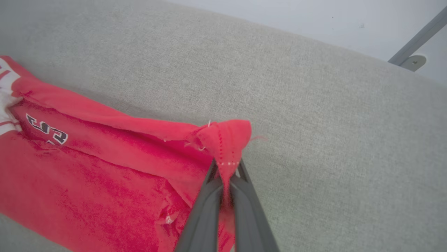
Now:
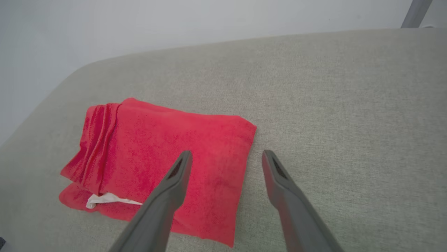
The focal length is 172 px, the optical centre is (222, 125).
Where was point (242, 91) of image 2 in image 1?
[205, 115]
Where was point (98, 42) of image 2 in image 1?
out of view
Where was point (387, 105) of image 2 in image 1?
[341, 179]
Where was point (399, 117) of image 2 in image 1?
[346, 196]
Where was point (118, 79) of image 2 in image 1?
[53, 35]
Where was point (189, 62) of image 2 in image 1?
[151, 40]
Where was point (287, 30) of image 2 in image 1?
[284, 13]
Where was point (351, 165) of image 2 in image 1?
[285, 239]
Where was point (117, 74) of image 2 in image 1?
[53, 24]
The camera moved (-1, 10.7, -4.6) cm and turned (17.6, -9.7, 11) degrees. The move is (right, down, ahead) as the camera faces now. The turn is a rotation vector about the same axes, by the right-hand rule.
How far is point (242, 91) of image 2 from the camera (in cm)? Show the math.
Match in image 1: (205, 115)
Lens distortion: small
Corrected for the turn = (205, 115) rotated by (-17.6, 9.7, -11) degrees = (238, 169)
Disparity in y = 169 - 91 = 78 px
Pixels from centre = 169 - 125 = 44 px
Depth = (focal length · move down - pixels from centre · move ahead) / disparity = (172 · 10.7 - 44 · (-4.6)) / 78 = (1840.4 - (-202.4)) / 78 = 2042.8 / 78 = 26.2 cm
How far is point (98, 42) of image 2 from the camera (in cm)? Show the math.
Match in image 1: out of view, so can't triangulate
Depth ≈ 70.1 cm
